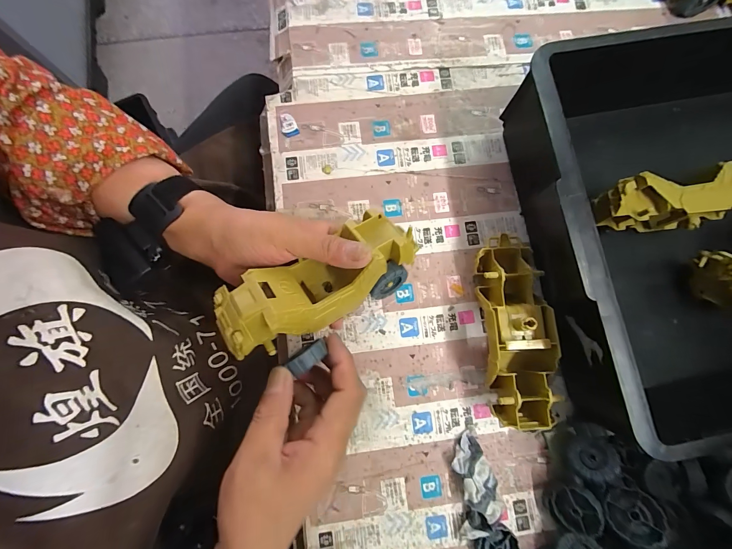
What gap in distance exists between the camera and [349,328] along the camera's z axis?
336 mm

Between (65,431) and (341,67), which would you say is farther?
(341,67)

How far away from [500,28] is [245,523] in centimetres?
55.6

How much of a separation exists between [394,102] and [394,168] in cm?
8.2

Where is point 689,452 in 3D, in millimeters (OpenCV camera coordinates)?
(230, 127, 230)

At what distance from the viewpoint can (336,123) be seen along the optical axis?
0.371m

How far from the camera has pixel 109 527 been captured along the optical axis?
0.573 feet

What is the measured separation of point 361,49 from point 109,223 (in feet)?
1.088

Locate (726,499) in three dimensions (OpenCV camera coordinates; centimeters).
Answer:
(32.2, 20.1, 28.8)

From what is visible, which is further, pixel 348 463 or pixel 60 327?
pixel 348 463

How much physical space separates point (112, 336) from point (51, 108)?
17.7 centimetres

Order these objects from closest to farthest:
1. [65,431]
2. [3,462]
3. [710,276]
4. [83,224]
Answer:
[3,462] → [65,431] → [83,224] → [710,276]

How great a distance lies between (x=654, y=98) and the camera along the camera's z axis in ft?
1.233

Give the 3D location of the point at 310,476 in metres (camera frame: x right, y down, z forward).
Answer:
(-0.035, 0.128, 0.204)

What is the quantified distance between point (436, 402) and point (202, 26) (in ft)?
5.258

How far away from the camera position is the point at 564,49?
10.93 inches

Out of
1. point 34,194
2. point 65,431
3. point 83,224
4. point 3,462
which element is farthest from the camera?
point 83,224

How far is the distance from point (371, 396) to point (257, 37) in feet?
4.759

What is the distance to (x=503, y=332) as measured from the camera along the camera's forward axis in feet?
0.958

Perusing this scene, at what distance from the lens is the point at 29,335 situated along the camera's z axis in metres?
0.175

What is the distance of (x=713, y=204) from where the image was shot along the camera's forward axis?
0.309 metres

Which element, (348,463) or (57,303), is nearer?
(57,303)

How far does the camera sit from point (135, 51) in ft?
4.045
